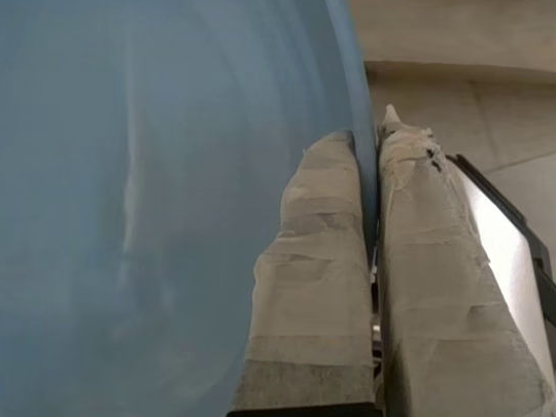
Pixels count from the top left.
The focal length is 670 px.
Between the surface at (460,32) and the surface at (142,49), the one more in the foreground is the surface at (142,49).
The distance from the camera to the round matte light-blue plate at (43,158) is 20 cm.
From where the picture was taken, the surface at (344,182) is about 11 cm away.
